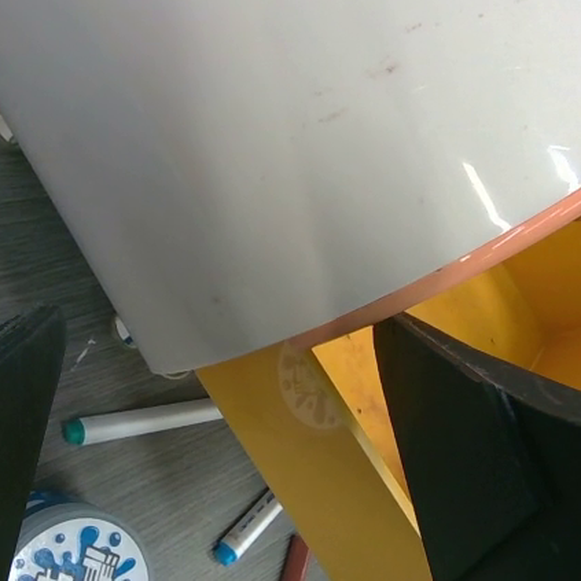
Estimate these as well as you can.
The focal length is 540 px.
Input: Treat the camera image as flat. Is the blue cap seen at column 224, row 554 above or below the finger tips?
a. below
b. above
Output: a. below
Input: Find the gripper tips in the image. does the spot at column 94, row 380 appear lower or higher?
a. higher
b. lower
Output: b. lower
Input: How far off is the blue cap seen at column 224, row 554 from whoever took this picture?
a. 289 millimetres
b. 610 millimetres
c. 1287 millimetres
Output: a. 289 millimetres
